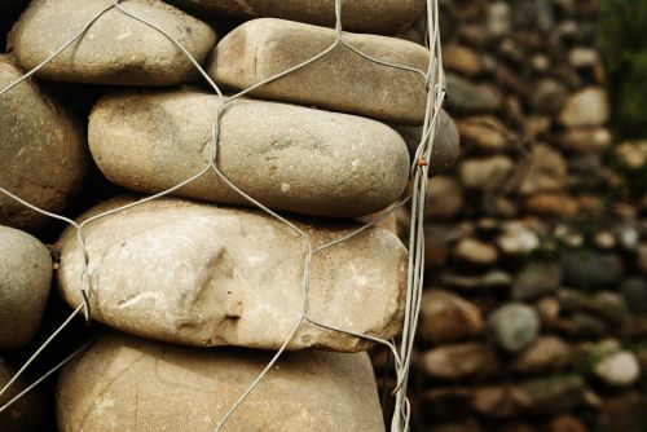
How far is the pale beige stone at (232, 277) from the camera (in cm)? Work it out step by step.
Opposite edges: (58, 250), (405, 296)
Real size ≈ 13.1 cm
Size in the image = √((405 − 58)² + (296 − 250)²) = 350 px
Focal length ≈ 1510 px
Distance = focal length × real size / size in the image = 1510 × 13.1 / 350 = 56.5 cm
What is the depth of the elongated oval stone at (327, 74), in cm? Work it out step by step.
Opposite edges: (213, 50), (425, 85)
Real size ≈ 8.3 cm
Size in the image = √((425 − 213)² + (85 − 50)²) = 215 px
Distance = focal length × real size / size in the image = 1510 × 8.3 / 215 = 58.3 cm
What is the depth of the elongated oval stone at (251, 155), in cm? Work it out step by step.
Opposite edges: (88, 129), (408, 175)
Real size ≈ 12.2 cm
Size in the image = √((408 − 88)² + (175 − 129)²) = 323 px
Distance = focal length × real size / size in the image = 1510 × 12.2 / 323 = 57.0 cm
